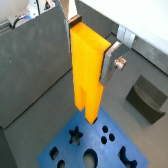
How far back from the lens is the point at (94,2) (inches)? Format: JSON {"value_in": 3.3}
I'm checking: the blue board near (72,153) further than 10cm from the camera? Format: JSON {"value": true}
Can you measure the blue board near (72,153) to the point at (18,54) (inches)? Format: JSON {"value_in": 12.3}
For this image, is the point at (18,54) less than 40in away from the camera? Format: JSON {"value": true}
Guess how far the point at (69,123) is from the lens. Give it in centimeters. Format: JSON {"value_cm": 33.2}
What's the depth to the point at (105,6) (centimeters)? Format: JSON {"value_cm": 7.8}
